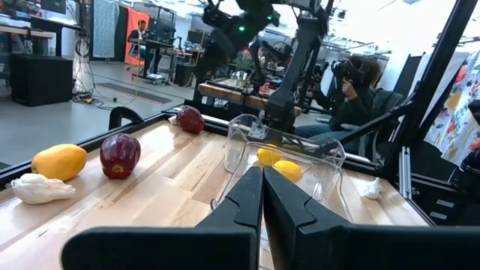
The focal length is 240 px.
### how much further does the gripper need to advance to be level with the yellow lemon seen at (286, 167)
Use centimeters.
The forward distance from the fingertips along the tool axis to the yellow lemon seen at (286, 167) is 39 cm.

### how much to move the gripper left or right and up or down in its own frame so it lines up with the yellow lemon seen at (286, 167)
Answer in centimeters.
To line the gripper up with the yellow lemon seen at (286, 167) in its own frame, it should move 9 cm to the right and 19 cm down.

